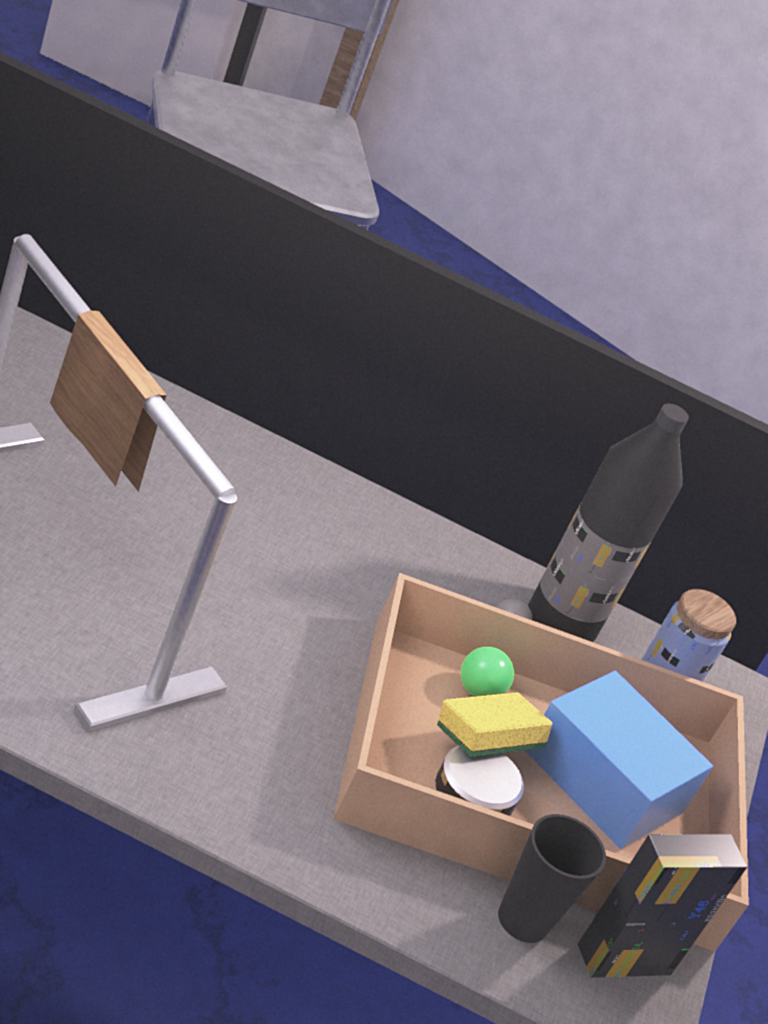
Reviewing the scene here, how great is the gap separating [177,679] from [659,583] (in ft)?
2.664

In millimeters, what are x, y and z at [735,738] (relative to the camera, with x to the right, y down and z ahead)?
(374, 241, 1969)

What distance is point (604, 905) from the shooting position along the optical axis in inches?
68.08

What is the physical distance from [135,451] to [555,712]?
50.4 cm

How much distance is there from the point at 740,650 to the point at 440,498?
0.442m

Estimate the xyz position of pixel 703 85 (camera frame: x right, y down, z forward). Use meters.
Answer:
(0.711, -0.950, 4.124)

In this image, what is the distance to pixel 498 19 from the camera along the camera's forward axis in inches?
171.40

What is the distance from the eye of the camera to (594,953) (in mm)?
1739

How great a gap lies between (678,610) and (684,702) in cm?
10.7

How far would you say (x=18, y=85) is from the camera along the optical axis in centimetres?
233.2

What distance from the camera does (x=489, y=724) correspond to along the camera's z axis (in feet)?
6.083

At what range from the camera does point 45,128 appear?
2.353m

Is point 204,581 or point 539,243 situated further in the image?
point 539,243

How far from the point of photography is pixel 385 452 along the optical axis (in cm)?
244.8

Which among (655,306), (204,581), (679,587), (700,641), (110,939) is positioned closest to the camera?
(204,581)

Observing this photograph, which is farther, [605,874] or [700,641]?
[700,641]

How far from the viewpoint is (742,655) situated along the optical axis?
2438mm

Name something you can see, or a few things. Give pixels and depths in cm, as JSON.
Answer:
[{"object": "bottle", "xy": [612, 528], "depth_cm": 199.9}, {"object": "box", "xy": [661, 904], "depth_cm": 168.4}]
